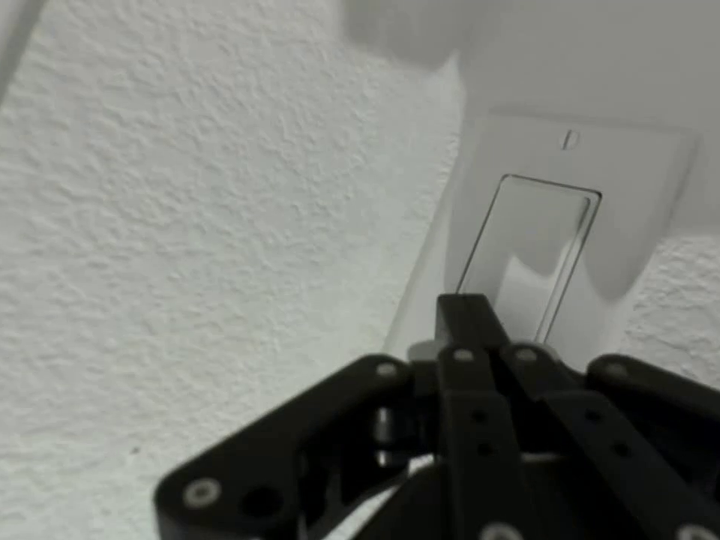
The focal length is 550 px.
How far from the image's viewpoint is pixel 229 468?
90 millimetres

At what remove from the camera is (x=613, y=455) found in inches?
3.43

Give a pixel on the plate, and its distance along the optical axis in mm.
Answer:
(626, 181), 171 mm

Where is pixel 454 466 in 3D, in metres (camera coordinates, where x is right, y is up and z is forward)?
(0.014, -0.030, 0.084)

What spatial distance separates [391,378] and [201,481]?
4.4cm

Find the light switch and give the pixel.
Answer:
[526,232]

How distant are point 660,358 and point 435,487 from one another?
0.10 meters

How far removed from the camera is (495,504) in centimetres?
7.4

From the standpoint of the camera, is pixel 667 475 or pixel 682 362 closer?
pixel 667 475

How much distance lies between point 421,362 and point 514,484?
0.06 metres

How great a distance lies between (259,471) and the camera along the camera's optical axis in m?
0.09

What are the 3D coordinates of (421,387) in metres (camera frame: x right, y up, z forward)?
(0.014, -0.026, 0.123)

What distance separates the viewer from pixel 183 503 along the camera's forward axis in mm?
82

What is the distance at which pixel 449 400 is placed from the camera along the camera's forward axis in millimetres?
101

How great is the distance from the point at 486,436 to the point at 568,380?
0.114ft

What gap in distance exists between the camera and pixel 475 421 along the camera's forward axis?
0.10 meters

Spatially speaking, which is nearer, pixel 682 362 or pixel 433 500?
pixel 433 500

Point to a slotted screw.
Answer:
(569,139)

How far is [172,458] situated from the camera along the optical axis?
0.17 meters
